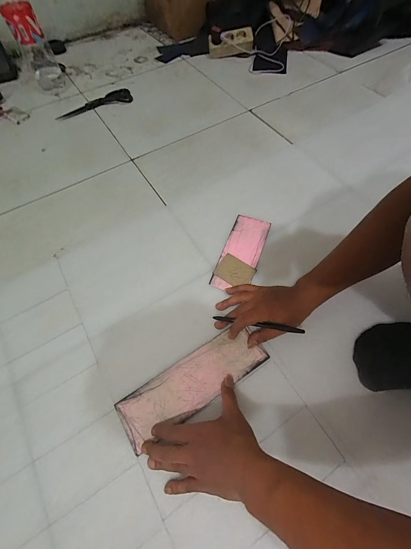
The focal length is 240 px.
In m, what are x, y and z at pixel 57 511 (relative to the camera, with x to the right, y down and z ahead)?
(-0.199, 0.319, 0.320)

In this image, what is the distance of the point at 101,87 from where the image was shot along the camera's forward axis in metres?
0.78

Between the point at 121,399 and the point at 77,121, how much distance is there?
0.77m

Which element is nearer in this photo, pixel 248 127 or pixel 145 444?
pixel 145 444

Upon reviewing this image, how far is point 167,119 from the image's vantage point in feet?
2.33

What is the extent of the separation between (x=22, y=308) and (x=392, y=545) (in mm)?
571

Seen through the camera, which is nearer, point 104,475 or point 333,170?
point 104,475

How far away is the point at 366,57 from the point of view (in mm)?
848

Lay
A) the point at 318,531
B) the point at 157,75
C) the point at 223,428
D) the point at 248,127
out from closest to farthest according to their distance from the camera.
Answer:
the point at 318,531
the point at 223,428
the point at 248,127
the point at 157,75

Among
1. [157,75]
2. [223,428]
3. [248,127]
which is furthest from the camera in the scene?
[157,75]

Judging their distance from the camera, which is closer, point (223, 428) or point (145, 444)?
point (223, 428)

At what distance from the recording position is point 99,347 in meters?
0.42

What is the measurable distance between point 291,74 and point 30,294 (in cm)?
102.4

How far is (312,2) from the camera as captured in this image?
32.96 inches

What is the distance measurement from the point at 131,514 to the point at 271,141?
81.9 centimetres

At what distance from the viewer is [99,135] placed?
685 mm

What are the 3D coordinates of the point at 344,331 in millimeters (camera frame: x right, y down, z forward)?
(248, 102, 423)

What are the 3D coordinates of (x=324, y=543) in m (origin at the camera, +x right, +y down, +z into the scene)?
(0.094, 0.212, 0.187)

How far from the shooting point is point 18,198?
597 millimetres

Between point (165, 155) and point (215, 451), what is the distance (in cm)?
64.3

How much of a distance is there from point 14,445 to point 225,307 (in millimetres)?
386

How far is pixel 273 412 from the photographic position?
1.208 feet

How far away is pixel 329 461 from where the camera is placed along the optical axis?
34.2 cm
